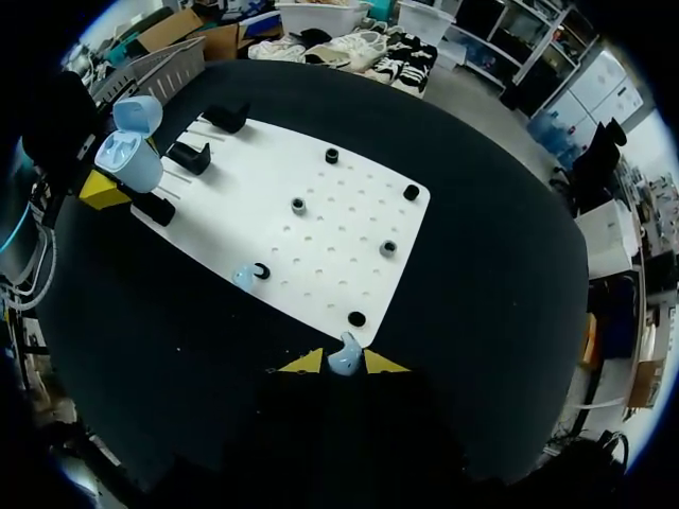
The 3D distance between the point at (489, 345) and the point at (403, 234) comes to 14.4 centimetres.
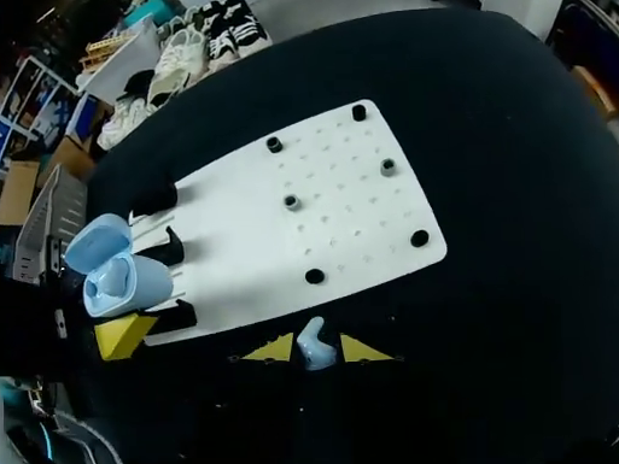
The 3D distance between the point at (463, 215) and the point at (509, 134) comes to 11.3 centimetres.
